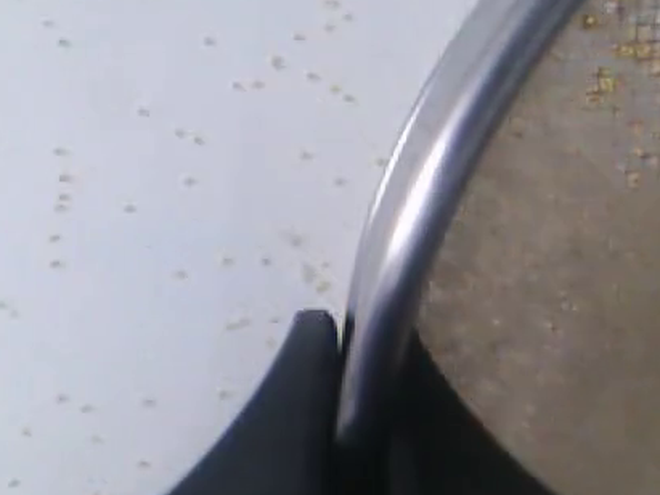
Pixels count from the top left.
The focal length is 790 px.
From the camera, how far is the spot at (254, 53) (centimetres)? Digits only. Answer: 18.0
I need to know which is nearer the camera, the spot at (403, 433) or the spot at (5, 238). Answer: spot at (403, 433)
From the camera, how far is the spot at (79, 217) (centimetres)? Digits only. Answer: 18.8
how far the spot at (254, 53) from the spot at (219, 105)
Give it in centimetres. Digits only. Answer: 1.5
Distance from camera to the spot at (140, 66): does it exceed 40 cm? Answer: No.
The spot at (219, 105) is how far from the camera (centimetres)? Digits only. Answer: 18.3
